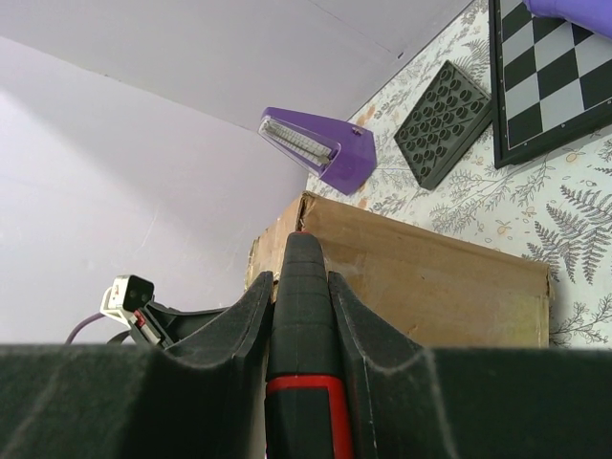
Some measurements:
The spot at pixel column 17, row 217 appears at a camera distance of 70.8 centimeters.
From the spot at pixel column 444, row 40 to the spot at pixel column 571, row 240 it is 39.4 centimeters.
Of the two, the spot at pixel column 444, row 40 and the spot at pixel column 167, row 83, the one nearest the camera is the spot at pixel column 444, row 40.
